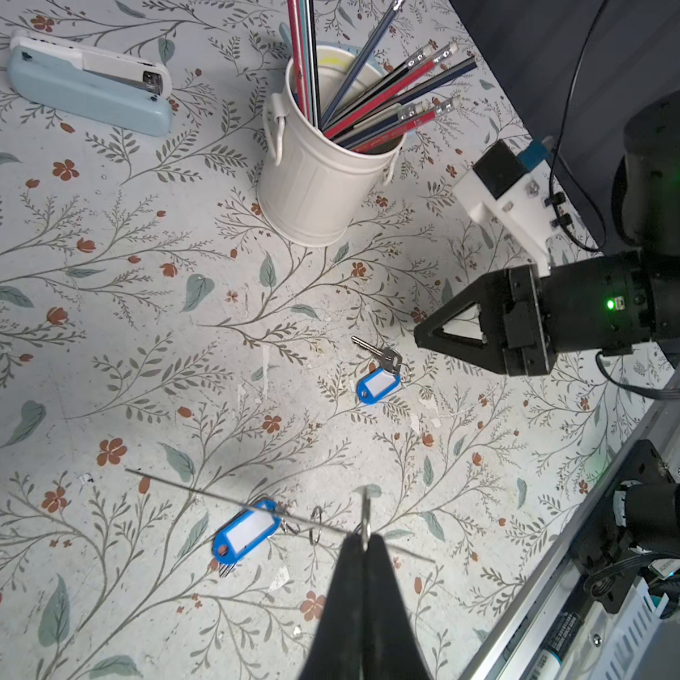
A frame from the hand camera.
To grasp the pale blue stapler at [113, 88], the gripper must open about 5.1 centimetres.
